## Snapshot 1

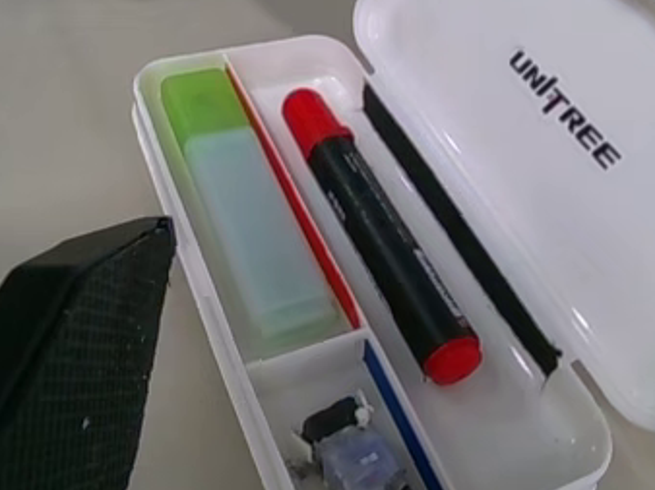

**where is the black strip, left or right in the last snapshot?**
Right

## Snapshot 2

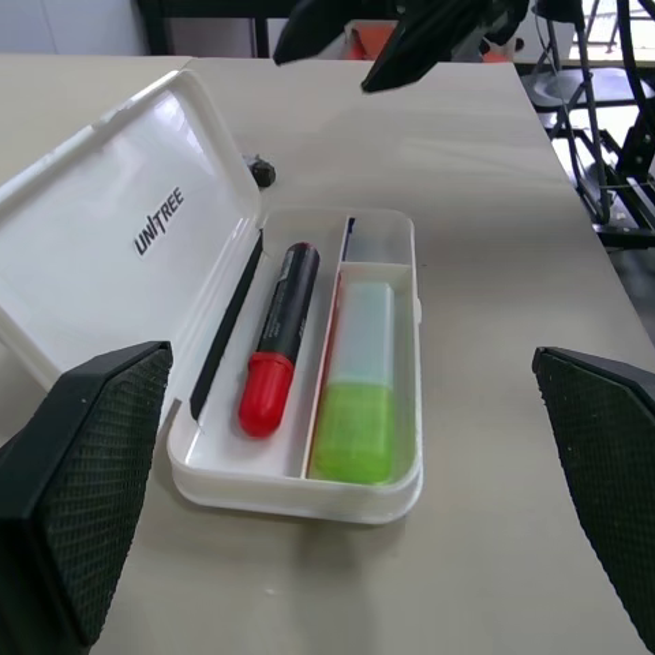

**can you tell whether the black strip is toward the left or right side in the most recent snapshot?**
Left

